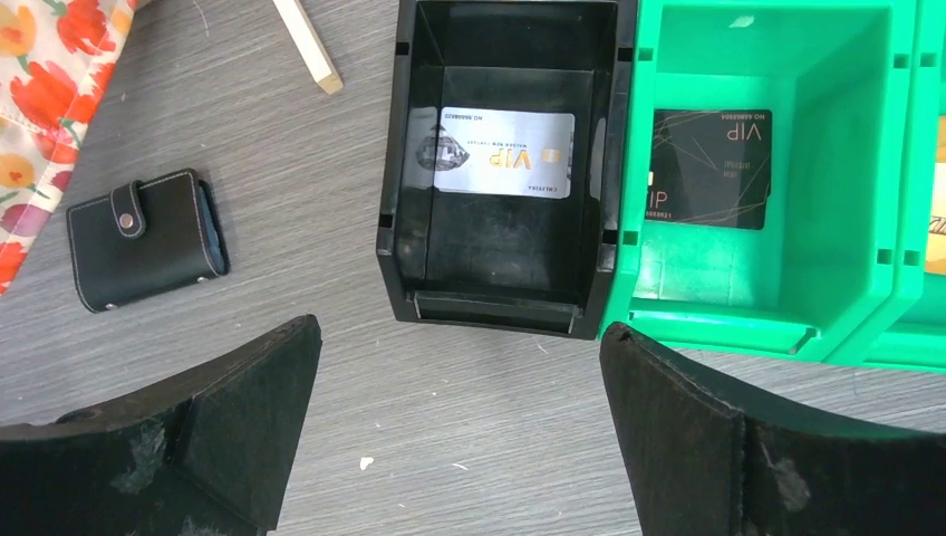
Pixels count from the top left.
Taking the black bin at x=498, y=259 as reference, the card holder at x=146, y=239 appears on the left side in the photo.
To reach the pale whitish-grey credit card, the green bin at x=766, y=290 would have to move horizontally in the image, toward the left.
The way the pale whitish-grey credit card must go, vertically in the frame, to land at the black bin at x=498, y=259 is down.
Along the image's vertical axis, the green bin at x=766, y=290 is displaced from the pale whitish-grey credit card in this direction: down.
The answer for where the pale whitish-grey credit card is vertically in the image relative to the card holder at x=146, y=239 is up.
